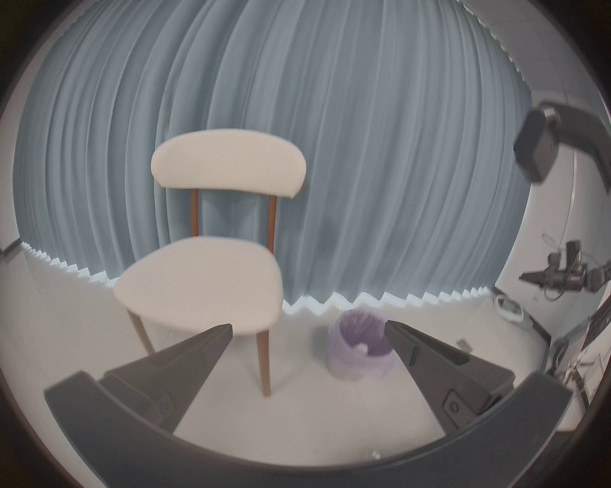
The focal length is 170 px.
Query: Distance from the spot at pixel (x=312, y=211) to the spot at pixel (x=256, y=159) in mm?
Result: 312
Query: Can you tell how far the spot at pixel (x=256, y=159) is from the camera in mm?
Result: 442
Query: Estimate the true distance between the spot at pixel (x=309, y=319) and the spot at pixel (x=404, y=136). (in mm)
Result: 989
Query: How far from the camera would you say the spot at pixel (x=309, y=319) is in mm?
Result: 827
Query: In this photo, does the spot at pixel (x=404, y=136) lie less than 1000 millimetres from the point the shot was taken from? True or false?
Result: True
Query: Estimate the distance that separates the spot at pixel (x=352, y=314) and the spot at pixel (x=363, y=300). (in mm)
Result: 498
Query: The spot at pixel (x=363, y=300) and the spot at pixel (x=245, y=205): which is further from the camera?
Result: spot at pixel (x=363, y=300)
